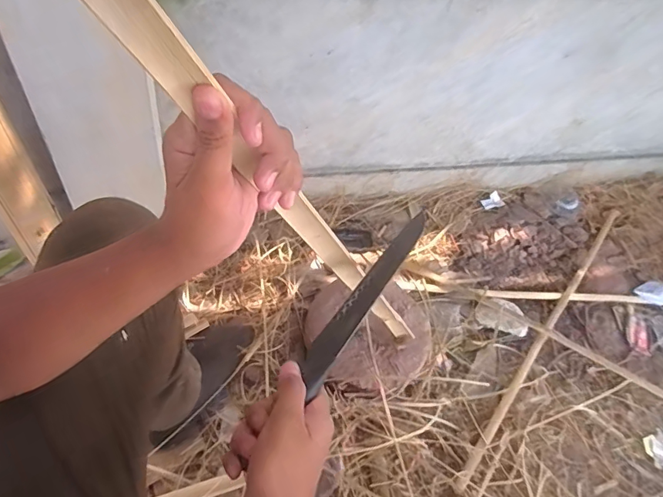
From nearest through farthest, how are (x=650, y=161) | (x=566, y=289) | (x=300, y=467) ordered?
(x=300, y=467) → (x=566, y=289) → (x=650, y=161)

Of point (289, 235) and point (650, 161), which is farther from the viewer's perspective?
point (650, 161)

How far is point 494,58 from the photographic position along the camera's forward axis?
2.747 feet

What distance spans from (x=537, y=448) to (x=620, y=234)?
0.585 m

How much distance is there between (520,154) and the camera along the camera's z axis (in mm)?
1098

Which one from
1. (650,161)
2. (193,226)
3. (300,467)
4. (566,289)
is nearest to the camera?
(193,226)

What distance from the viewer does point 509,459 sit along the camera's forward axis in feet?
2.767

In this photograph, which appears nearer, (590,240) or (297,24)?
(297,24)

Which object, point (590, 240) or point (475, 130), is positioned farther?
point (590, 240)

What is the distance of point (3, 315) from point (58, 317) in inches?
1.72

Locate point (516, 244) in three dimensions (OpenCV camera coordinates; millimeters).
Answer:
(418, -15, 1128)

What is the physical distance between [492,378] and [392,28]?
2.182ft

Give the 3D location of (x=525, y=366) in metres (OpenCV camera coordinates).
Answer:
(0.360, 0.220, 0.952)

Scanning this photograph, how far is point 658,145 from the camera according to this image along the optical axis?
117.7cm

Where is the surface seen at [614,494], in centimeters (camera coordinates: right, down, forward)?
(44.8, 39.3, 84.2)

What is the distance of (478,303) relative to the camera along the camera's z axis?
987 millimetres

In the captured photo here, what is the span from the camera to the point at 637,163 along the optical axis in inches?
47.70

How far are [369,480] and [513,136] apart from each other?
74.6cm

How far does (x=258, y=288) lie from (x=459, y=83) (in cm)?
55.3

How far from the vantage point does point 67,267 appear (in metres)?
0.339

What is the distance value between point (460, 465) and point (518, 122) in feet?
2.201

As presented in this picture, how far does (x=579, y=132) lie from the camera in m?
1.070

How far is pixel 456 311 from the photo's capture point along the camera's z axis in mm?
980
